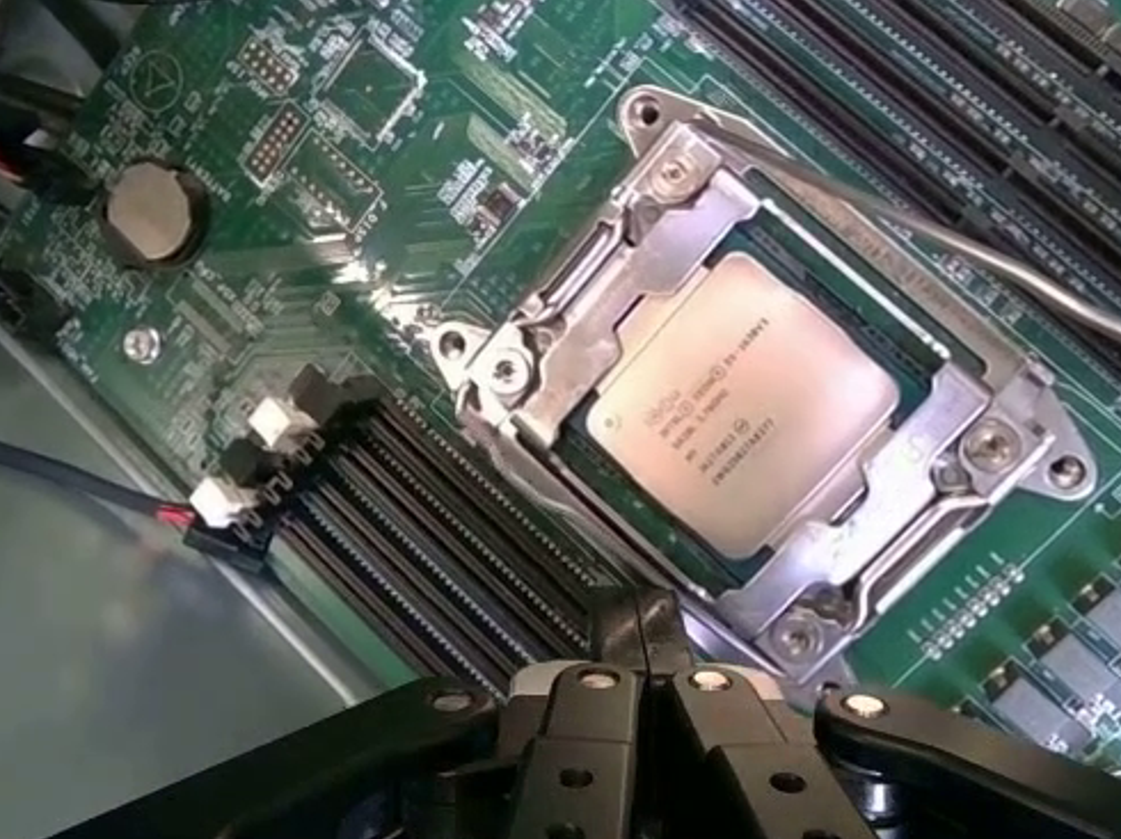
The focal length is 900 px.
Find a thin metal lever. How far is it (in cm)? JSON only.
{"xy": [1026, 284], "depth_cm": 14.6}
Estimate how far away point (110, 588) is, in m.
0.17
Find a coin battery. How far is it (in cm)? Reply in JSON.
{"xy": [152, 218], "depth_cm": 18.3}
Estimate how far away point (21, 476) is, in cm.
17.3
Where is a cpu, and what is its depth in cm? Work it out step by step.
Location: (742, 408)
Edge pixels: (650, 495), (819, 312)
Apparent size = √((819 - 650)² + (495 - 312)²) = 249 px
Physical size ≈ 4.3 cm
Depth = focal length · physical size / apparent size = 900 · 4.3 / 249 = 15.5 cm
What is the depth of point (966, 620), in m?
0.15
